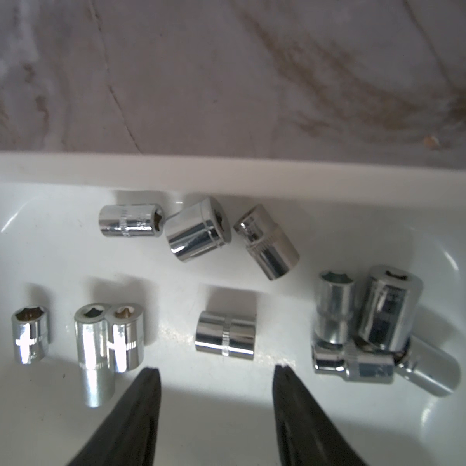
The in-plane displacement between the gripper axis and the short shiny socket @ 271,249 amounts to 2.0 cm to the right and 3.7 cm up.
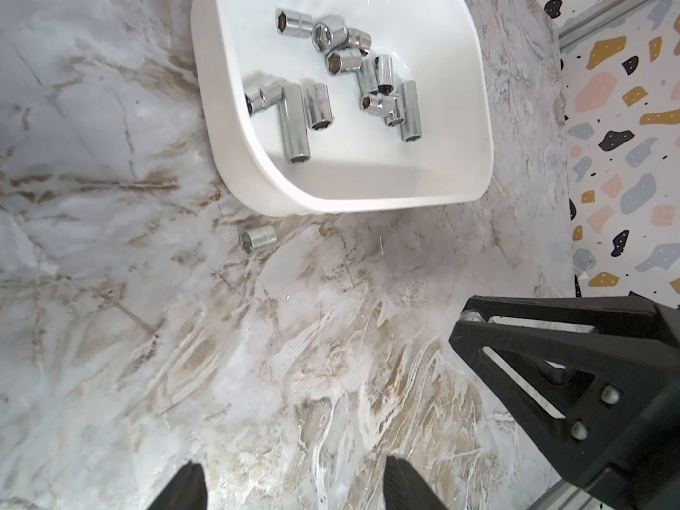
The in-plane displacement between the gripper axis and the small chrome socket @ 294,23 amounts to 0.2 cm to the left and 14.0 cm up.
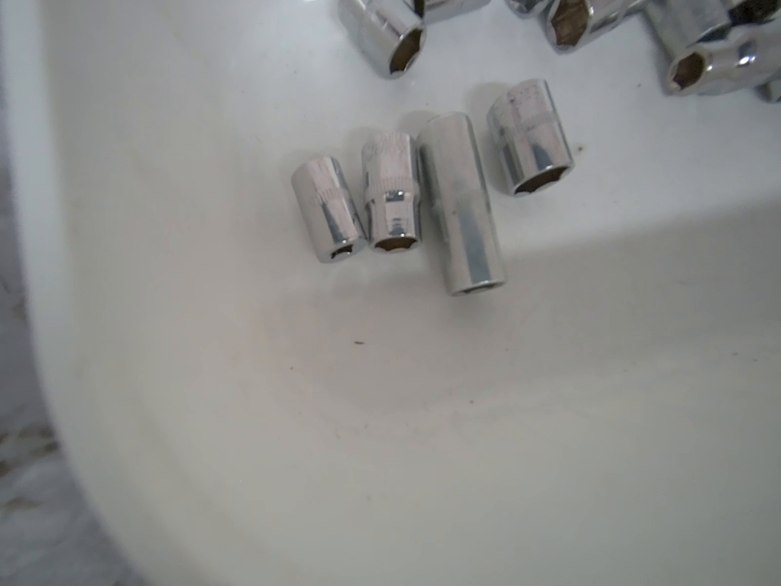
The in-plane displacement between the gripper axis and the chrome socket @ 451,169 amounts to 2.8 cm to the right and 7.8 cm up.
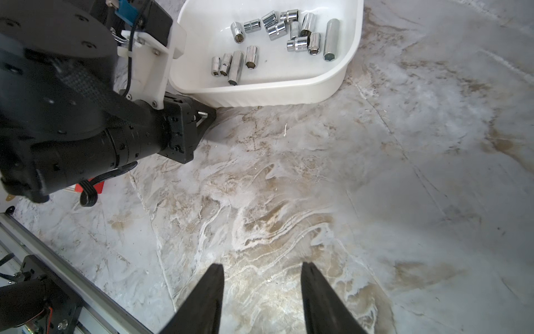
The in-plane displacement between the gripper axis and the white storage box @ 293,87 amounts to 3.1 cm to the right and 6.8 cm up.
